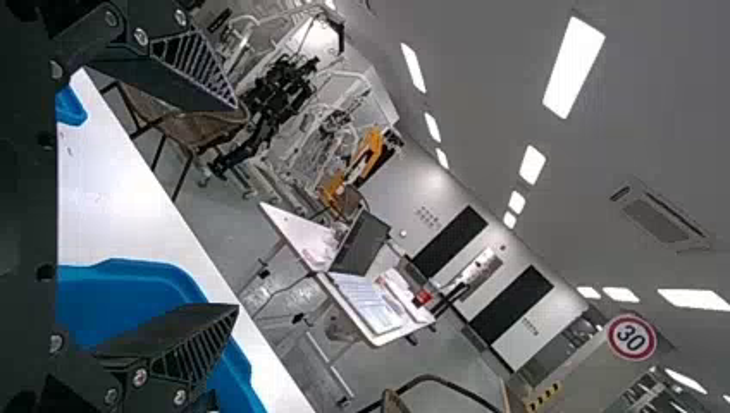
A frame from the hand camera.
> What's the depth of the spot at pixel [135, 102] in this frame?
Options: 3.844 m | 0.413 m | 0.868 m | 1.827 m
1.827 m
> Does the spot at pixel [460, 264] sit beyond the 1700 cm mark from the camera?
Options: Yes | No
No
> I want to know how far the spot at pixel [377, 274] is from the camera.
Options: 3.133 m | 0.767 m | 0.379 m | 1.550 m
1.550 m
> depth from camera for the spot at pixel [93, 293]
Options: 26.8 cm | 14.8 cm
26.8 cm
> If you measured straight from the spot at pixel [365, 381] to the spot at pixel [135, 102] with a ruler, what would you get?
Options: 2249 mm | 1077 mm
2249 mm
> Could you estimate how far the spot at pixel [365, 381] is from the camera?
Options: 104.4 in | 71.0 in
104.4 in
